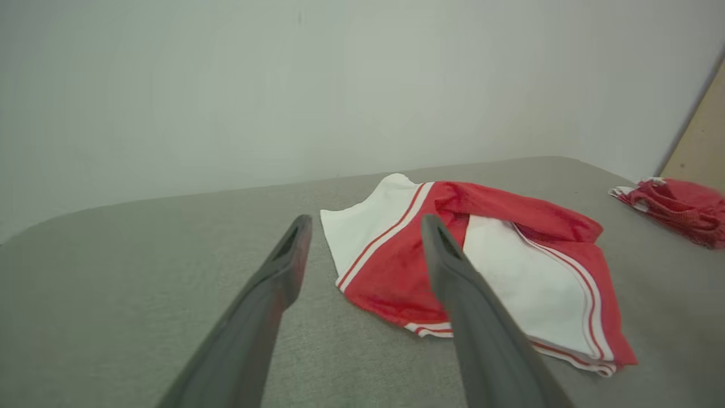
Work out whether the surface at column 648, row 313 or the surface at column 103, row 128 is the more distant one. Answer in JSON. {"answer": "surface at column 103, row 128"}
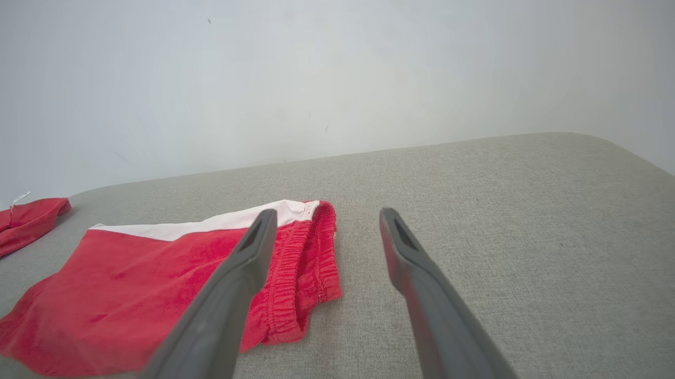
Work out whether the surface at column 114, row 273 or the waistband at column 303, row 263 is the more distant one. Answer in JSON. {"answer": "surface at column 114, row 273"}
